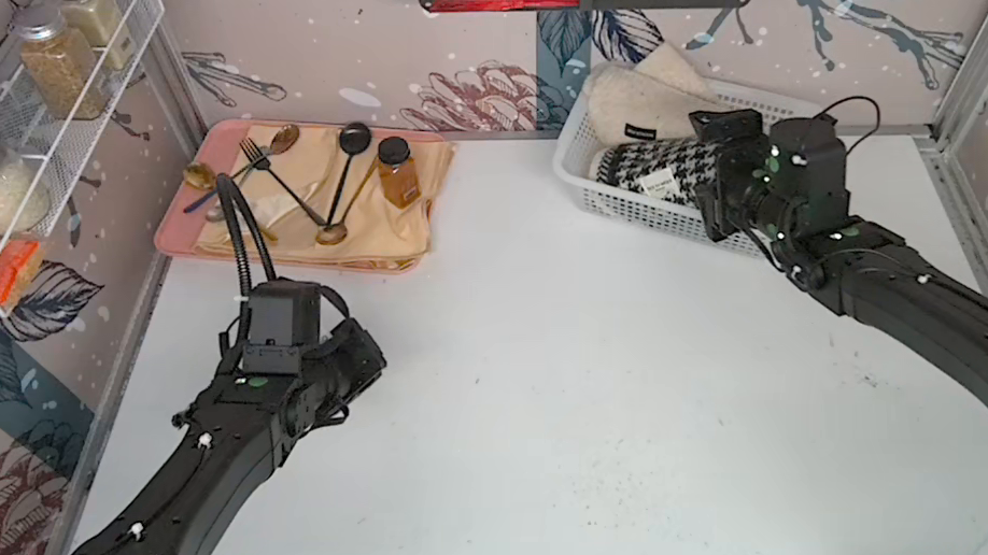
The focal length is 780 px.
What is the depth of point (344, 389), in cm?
78.0
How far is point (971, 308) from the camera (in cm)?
56.2
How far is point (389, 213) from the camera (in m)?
1.125
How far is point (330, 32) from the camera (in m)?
1.149
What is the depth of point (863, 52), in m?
1.196
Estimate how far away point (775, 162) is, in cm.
70.8
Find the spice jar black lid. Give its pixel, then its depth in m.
(86, 9), 0.816 m
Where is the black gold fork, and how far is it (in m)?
(252, 153), 1.203 m
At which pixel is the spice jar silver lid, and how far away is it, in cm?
(61, 65), 76.3 cm
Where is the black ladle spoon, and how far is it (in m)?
(355, 139), 1.216 m
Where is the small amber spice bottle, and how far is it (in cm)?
(399, 185), 109.9 cm
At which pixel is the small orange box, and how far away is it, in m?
(3, 268), 0.668 m
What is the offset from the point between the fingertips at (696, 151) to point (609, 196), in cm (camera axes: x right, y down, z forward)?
-8.6, 5.2, 14.9
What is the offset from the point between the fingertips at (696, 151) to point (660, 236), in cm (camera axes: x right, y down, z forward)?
-1.4, 10.6, 17.6
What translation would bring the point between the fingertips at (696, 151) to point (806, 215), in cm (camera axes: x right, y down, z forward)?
5.5, 7.0, -20.7
